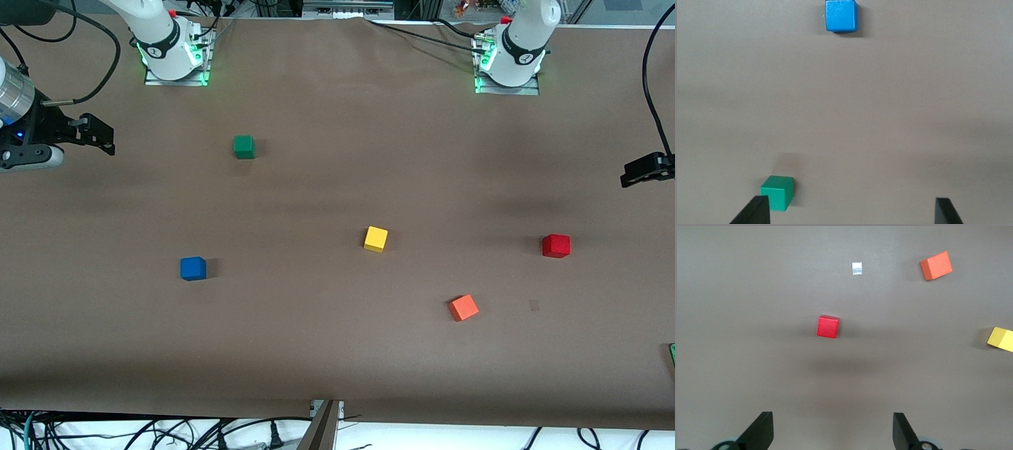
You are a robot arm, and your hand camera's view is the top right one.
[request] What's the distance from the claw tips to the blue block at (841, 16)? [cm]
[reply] I estimate 36.5 cm.
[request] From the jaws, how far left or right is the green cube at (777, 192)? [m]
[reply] 0.173 m left or so.
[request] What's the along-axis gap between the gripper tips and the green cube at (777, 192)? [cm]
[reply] It's 36.3 cm.
